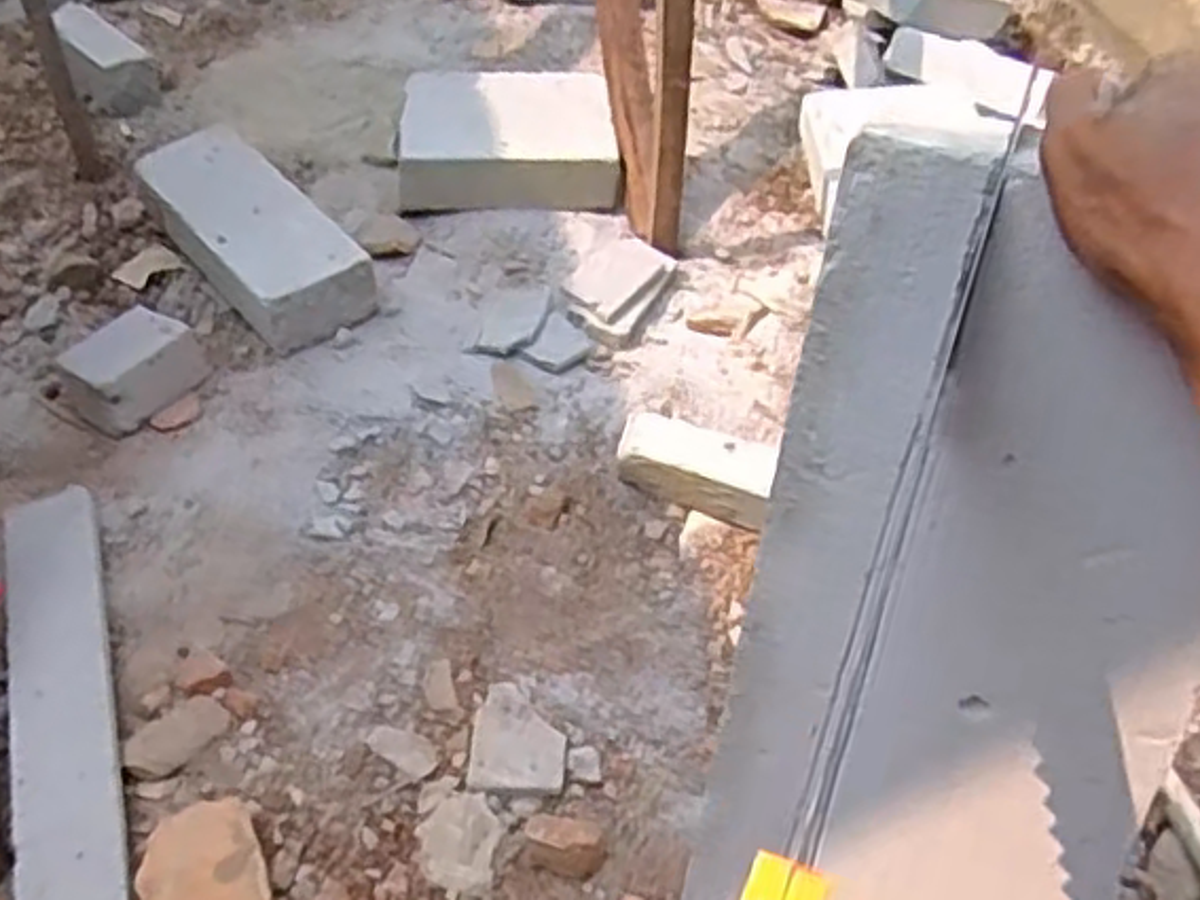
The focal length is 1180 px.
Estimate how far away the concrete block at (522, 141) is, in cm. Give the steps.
Opposite edges: (396, 144), (617, 144)
Real size ≈ 27.2 cm
Apparent size = 617 - 396 = 221 px
Distance = focal length · real size / apparent size = 1180 · 27.2 / 221 = 145.2 cm
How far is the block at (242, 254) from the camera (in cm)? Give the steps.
Opposite edges: (165, 145), (348, 327)
Real size ≈ 29.1 cm
Apparent size = √((348 - 165)² + (327 - 145)²) = 258 px
Distance = focal length · real size / apparent size = 1180 · 29.1 / 258 = 133.1 cm
